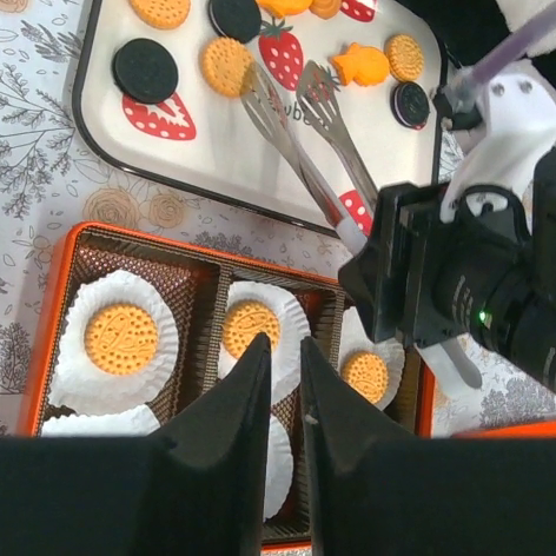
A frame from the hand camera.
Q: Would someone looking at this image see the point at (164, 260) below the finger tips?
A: no
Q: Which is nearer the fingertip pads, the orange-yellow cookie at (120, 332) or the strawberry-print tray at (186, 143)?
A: orange-yellow cookie
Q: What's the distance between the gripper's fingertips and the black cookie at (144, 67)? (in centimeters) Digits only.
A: 29.9
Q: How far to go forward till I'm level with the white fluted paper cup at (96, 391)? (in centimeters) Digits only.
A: 7.6
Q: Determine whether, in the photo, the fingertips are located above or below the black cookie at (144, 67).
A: below
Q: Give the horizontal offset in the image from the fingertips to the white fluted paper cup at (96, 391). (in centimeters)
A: left: 13.0
